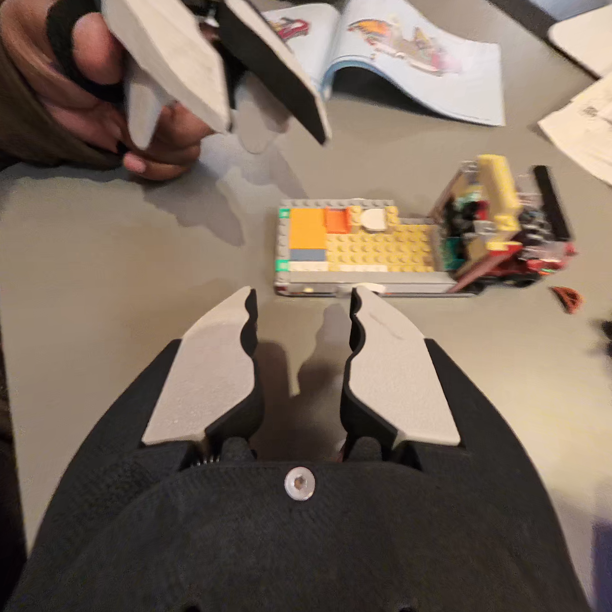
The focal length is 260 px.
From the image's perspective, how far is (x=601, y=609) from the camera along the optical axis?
0.127 meters

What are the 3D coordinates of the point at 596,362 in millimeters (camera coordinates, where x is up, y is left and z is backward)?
(-37, -191, -169)

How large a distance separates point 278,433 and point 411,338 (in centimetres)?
10.5

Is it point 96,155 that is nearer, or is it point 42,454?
point 42,454

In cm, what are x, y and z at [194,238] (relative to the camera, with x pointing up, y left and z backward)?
(5.2, 8.7, -20.0)

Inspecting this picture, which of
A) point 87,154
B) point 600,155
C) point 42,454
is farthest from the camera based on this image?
point 600,155

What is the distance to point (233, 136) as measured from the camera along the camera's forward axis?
0.236 meters

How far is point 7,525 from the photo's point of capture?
0.138m

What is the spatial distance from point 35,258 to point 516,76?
1.545 ft

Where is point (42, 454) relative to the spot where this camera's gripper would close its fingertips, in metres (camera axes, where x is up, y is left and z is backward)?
(-0.095, 0.152, -0.005)

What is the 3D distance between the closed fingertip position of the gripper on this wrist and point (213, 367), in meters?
0.075

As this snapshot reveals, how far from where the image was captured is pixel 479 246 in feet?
0.453

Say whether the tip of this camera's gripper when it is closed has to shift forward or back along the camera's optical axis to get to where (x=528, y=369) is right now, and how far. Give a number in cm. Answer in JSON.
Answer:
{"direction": "forward", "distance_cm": 2.3}

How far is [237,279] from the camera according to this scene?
0.618 ft

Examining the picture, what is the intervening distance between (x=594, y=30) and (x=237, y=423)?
522mm

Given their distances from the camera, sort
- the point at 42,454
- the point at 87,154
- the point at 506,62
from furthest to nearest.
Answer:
the point at 506,62, the point at 87,154, the point at 42,454

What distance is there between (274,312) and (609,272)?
0.249 meters

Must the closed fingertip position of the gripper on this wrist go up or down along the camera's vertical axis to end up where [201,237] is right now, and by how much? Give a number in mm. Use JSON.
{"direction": "up", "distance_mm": 45}

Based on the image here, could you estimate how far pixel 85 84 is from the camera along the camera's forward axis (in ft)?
0.421

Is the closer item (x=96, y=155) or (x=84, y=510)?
(x=84, y=510)

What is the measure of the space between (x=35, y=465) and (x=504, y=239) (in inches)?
11.22

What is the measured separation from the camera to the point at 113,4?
8.6cm

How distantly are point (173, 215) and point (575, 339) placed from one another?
30.6cm

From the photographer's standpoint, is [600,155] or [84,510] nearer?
[84,510]

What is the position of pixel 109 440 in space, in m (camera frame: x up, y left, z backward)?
(-0.032, 0.047, -0.061)

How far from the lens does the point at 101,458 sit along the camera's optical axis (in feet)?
0.189

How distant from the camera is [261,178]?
220 mm
